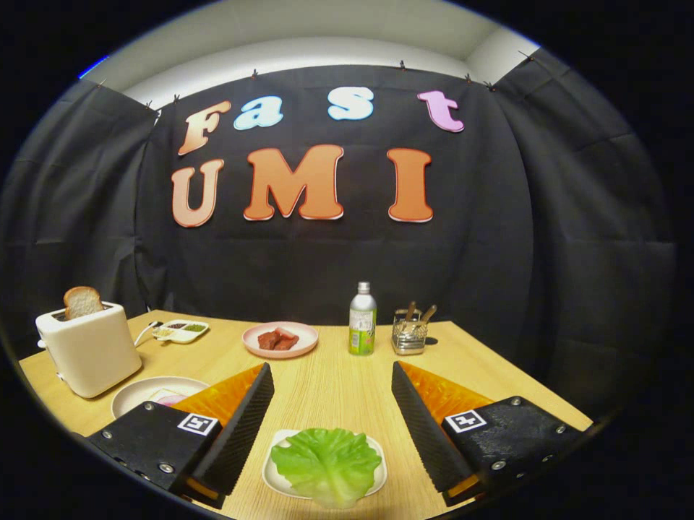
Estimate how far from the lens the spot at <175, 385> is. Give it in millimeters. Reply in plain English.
About 273 mm.
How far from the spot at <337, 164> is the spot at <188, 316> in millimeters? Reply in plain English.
They're about 819 mm apart.
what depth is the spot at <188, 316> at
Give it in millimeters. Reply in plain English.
The spot at <188, 316> sits about 685 mm away.
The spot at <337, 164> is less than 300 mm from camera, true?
no
